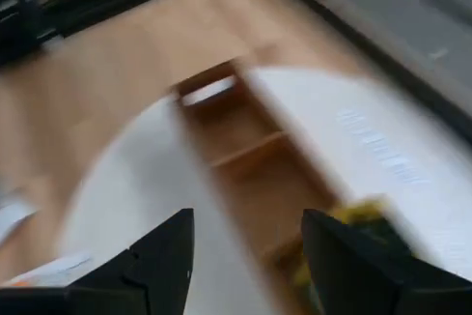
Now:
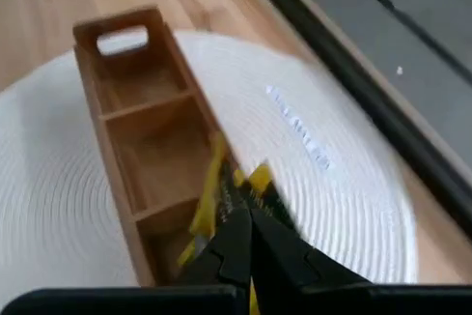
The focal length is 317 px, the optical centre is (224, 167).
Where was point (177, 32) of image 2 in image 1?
[244, 70]
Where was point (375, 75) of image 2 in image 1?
[445, 87]
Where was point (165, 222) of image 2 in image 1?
[288, 255]
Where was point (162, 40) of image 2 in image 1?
[245, 86]
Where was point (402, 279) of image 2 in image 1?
out of view
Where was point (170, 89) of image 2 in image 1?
[254, 128]
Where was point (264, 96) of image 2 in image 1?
[340, 121]
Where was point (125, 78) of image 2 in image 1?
[210, 122]
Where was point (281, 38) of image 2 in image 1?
[342, 62]
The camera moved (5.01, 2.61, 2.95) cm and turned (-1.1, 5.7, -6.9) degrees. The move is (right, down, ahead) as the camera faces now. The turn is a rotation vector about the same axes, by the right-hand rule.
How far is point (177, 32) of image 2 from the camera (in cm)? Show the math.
Match in image 1: (244, 70)
Lens distortion: small
Without the rotation = (244, 70) rotated by (1.1, -5.7, 6.9) degrees = (224, 65)
Shift in x = 224 − 177 = 47 px
Pixels from centre = 224 − 224 = 0 px
Depth = (focal length × move right − pixels from centre × move ahead) ÷ shift = (317 × 5.01 − 0 × 2.95) ÷ 47 = (1588.17 − 0) ÷ 47 = 1588.17 ÷ 47 = 33.8 cm
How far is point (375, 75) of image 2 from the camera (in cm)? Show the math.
Match in image 1: (445, 87)
Lens distortion: small
Without the rotation = (445, 87) rotated by (1.1, -5.7, 6.9) degrees = (410, 109)
Shift in x = 410 − 375 = 35 px
Pixels from centre = 410 − 224 = 186 px
Depth = (focal length × move right − pixels from centre × move ahead) ÷ shift = (317 × 5.01 − 186 × 2.95) ÷ 35 = (1588.17 − 548.7) ÷ 35 = 1039.47 ÷ 35 = 29.7 cm
